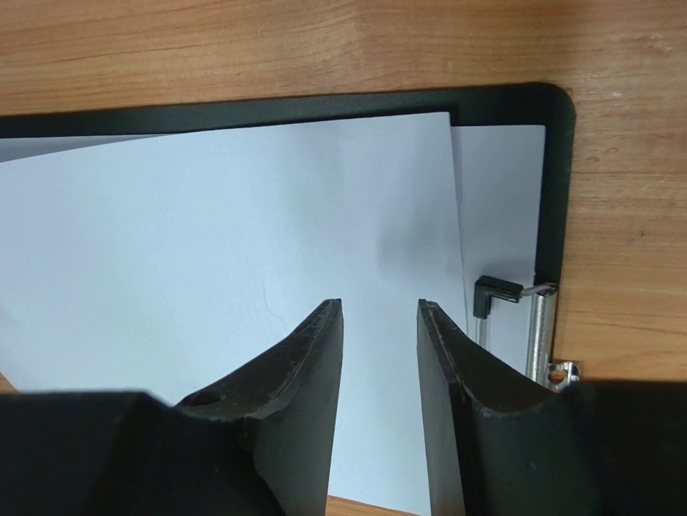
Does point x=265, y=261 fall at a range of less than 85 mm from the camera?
No.
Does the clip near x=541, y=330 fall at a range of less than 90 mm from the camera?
No.
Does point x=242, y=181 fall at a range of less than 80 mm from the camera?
No.
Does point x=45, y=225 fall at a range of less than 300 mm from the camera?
Yes.
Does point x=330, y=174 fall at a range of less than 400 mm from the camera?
Yes.
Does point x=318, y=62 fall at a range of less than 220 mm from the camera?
Yes.
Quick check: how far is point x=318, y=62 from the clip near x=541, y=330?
118 mm.
